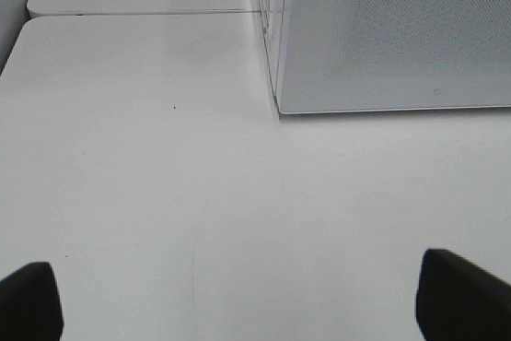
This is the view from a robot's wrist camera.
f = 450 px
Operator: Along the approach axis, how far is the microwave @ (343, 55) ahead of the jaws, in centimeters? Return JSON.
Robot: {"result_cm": 38.8}
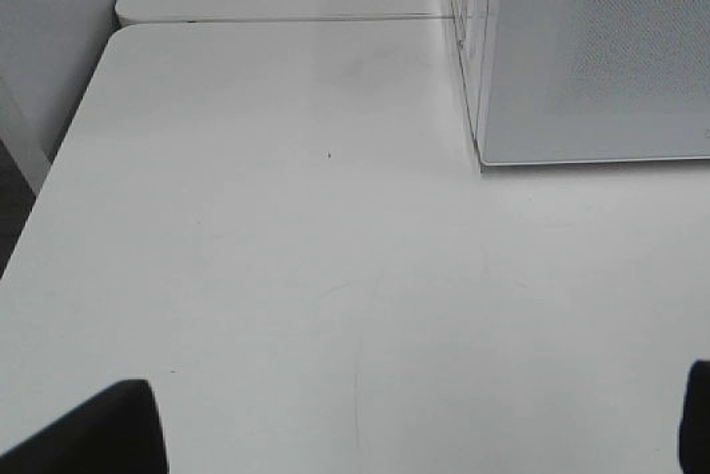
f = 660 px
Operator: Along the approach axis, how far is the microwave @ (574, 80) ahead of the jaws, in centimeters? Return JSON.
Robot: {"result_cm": 38.8}
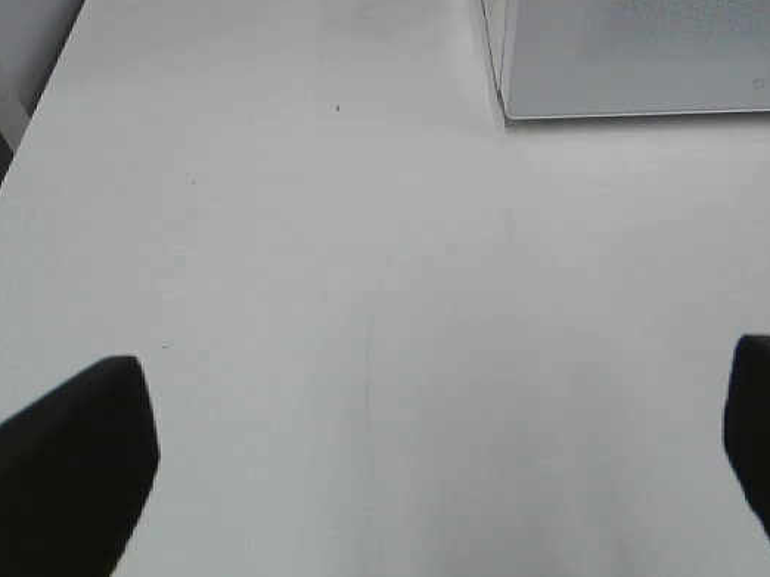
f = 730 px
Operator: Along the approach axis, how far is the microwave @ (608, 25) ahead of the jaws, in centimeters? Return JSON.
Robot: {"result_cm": 38.9}
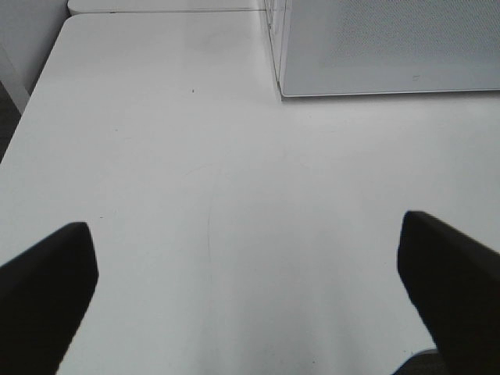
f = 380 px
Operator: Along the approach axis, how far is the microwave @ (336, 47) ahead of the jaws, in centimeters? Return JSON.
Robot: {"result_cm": 38.9}
